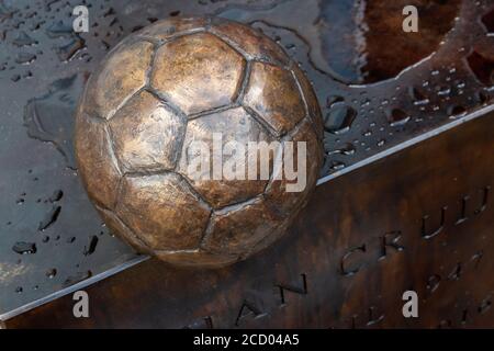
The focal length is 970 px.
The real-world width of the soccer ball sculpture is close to 20.3 cm.
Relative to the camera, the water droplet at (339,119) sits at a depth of 99.2 cm.
